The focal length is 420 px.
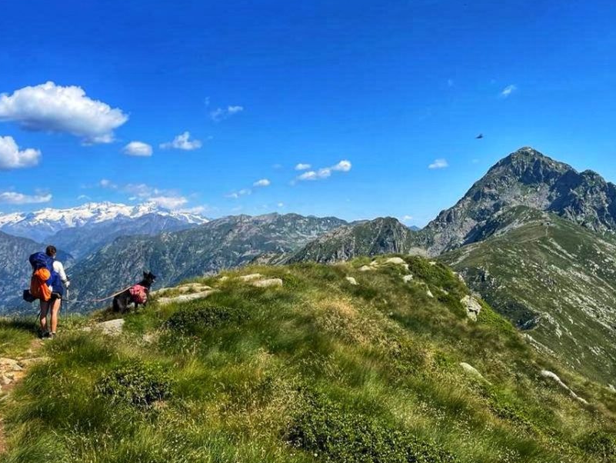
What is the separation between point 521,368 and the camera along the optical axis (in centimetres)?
2418

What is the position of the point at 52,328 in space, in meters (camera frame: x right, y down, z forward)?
(-8.09, 3.12, 12.71)

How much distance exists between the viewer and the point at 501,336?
90.7ft

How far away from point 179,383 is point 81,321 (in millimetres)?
9045

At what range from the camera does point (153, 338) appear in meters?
12.4

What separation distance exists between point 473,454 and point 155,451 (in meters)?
5.71

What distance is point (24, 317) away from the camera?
48.2 feet

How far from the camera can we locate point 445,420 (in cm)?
953

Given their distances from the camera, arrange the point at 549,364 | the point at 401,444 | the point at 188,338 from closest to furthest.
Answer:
the point at 401,444 → the point at 188,338 → the point at 549,364

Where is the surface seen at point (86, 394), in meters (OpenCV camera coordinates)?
(-3.96, 2.93, 7.23)

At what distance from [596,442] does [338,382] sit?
9.59 metres

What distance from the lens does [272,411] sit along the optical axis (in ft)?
22.9

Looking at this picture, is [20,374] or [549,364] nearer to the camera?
[20,374]

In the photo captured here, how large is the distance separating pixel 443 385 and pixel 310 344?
3820 mm

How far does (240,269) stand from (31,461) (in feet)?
67.8

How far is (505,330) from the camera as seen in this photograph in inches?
1199

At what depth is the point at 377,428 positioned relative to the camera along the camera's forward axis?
7.12 metres

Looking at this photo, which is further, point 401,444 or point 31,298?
point 31,298

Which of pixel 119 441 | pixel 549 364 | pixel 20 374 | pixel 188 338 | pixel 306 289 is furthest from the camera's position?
pixel 549 364

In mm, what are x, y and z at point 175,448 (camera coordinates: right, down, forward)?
(-1791, 2934, 5549)

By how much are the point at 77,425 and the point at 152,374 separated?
6.89 feet

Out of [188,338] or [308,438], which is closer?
[308,438]

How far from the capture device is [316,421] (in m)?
7.04
